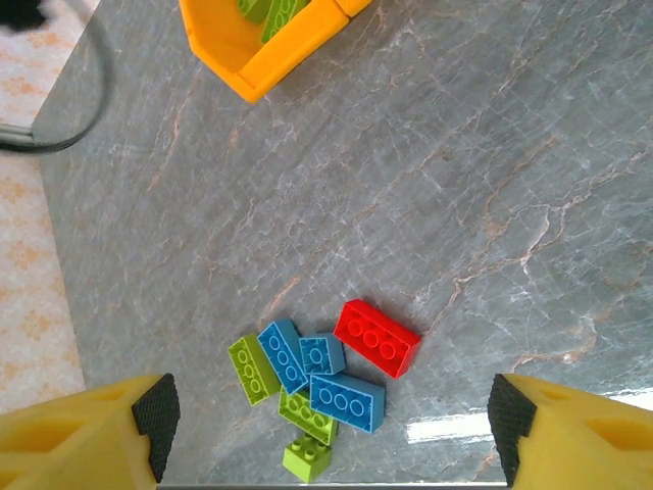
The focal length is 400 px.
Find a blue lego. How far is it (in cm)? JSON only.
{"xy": [354, 402], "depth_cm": 32.6}
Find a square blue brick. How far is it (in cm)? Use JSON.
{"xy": [322, 356], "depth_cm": 34.1}
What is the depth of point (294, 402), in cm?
38.7
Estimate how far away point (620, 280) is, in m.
0.230
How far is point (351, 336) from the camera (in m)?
0.328
